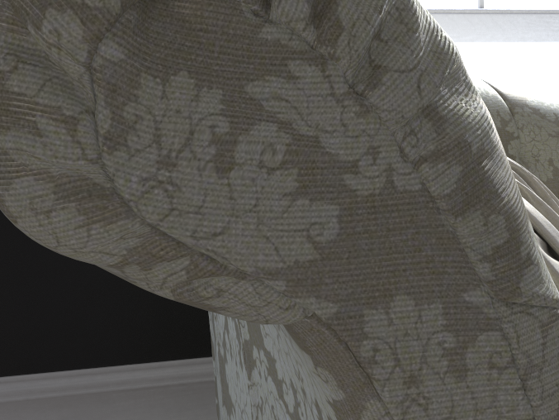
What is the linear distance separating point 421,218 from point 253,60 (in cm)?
12

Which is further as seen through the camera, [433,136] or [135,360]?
[135,360]

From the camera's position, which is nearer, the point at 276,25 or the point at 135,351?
the point at 276,25

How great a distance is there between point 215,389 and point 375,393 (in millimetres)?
701

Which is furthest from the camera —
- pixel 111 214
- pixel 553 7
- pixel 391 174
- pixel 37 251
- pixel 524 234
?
pixel 553 7

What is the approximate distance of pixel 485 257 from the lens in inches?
15.5

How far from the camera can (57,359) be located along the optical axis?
193 cm

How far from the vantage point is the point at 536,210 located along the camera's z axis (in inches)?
43.3

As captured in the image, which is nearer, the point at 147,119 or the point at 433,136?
the point at 147,119

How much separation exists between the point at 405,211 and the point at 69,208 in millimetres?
169

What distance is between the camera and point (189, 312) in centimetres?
202

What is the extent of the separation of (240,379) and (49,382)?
1378 mm

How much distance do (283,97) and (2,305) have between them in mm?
1719

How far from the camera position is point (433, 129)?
1.28 ft

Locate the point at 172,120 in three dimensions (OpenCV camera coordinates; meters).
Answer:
(-0.05, -0.04, 0.35)

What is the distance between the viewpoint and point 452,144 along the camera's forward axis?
0.39 metres

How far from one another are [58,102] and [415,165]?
7.2 inches

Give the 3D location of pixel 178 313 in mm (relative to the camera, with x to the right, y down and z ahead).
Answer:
(-278, 286, 2012)

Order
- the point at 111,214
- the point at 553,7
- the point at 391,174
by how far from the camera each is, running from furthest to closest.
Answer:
the point at 553,7, the point at 391,174, the point at 111,214

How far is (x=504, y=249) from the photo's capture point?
40 centimetres

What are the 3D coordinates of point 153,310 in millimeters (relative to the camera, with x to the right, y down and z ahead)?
(-347, 275, 1995)

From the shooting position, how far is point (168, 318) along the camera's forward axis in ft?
6.57

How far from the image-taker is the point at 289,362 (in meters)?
0.50
